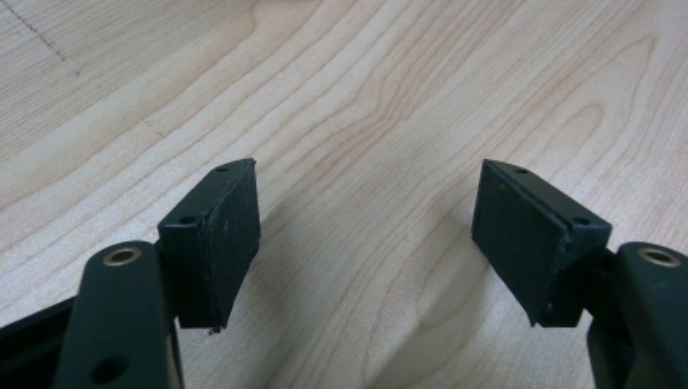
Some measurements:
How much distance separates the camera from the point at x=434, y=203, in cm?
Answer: roughly 11.0 cm
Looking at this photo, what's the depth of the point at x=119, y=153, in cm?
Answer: roughly 11.6 cm
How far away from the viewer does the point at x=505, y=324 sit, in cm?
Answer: roughly 9.5 cm
